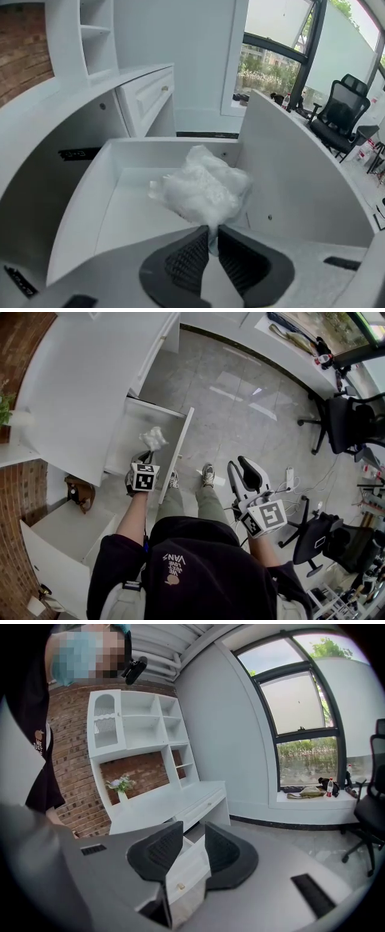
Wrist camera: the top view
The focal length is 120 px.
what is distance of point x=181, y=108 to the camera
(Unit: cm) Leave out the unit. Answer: 116.9
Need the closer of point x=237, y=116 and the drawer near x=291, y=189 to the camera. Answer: drawer near x=291, y=189
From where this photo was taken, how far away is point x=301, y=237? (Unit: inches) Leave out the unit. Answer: 2.9
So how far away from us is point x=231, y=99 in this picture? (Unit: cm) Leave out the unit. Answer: 108.4
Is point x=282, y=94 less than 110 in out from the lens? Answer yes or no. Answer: yes
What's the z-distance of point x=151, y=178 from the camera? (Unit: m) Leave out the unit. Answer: 0.282
